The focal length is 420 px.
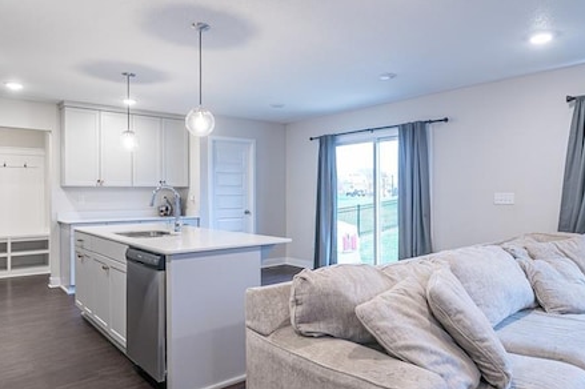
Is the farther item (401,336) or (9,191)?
(9,191)

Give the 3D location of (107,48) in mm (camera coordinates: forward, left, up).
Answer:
(3546, 1530, 1211)

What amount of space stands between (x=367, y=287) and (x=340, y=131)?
181 inches

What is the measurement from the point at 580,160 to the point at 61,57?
478 cm

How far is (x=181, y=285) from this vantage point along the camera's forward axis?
2.64 m

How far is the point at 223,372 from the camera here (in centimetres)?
283

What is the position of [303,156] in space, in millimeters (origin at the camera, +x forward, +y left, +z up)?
(7005, -190, 637)

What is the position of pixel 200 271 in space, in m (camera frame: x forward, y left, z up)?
(2.73, 0.59, -0.50)

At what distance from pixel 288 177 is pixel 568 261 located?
487 centimetres

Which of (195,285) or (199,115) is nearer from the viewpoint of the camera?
(195,285)

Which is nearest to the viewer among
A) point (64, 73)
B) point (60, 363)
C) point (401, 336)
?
point (401, 336)

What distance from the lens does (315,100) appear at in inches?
217

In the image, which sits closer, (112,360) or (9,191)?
(112,360)

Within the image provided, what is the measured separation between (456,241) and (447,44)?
2356mm

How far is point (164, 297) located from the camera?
2.64m

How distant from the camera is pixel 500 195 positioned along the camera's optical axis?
14.4 feet

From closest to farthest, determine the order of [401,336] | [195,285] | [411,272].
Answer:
[401,336]
[411,272]
[195,285]

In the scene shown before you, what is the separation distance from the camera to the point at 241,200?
690cm

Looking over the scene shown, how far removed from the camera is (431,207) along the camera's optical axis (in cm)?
498

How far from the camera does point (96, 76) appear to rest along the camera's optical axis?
4414 millimetres

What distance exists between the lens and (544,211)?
4.07m

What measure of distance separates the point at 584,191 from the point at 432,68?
1802 millimetres

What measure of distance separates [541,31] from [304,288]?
2.75 meters
